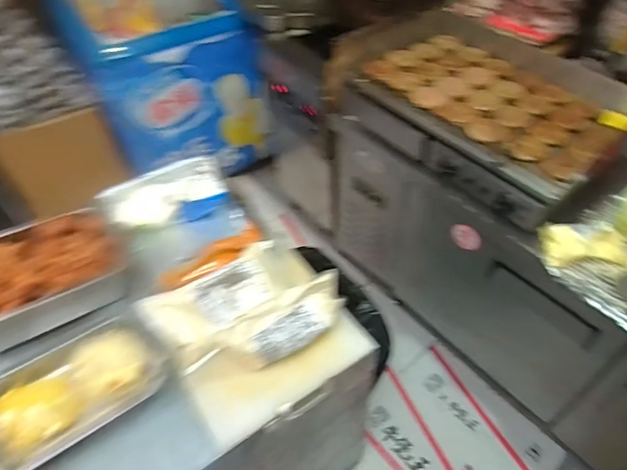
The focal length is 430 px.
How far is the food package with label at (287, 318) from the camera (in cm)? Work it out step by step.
Edges: (220, 347), (338, 276)
Physical size ≈ 25.3 cm
Size in the image = √((338 - 220)² + (347 - 276)²) = 138 px
Depth = focal length · physical size / size in the image = 430 · 25.3 / 138 = 78.8 cm
